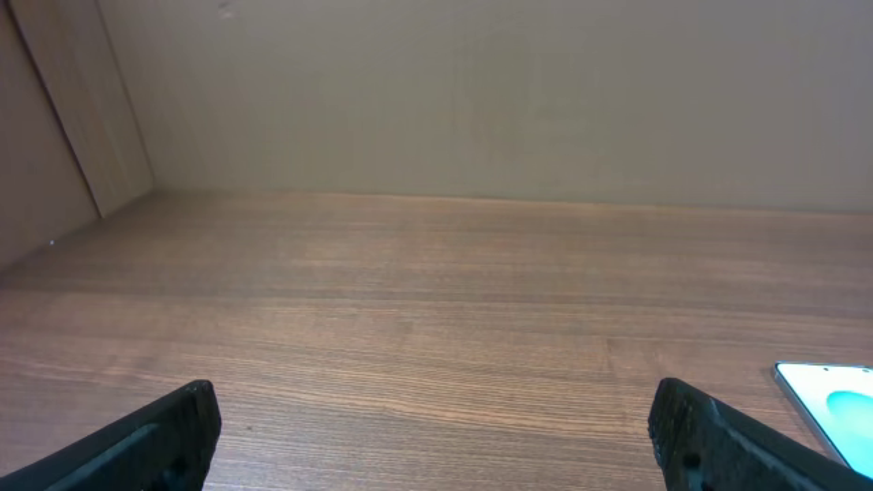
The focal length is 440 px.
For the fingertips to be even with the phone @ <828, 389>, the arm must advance 164 millimeters.
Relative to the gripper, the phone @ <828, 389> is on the right.
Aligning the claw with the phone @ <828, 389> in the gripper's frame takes 277 millimeters to the right and 154 millimeters down.
